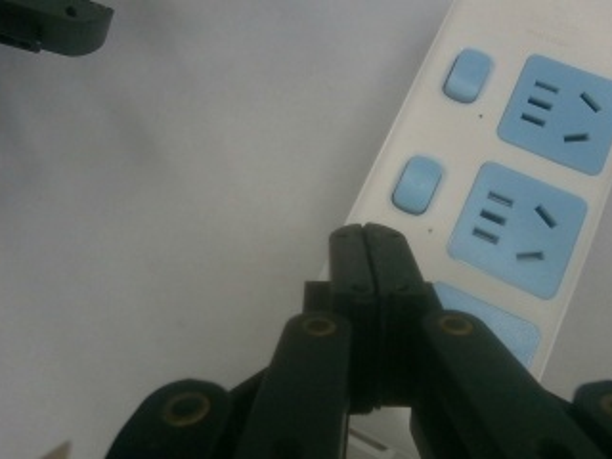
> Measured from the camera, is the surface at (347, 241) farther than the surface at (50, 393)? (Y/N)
N
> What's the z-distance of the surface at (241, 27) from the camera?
Maybe 183 millimetres.
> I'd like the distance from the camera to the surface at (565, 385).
Approximately 139 millimetres.
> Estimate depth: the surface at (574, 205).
Approximately 122 millimetres.
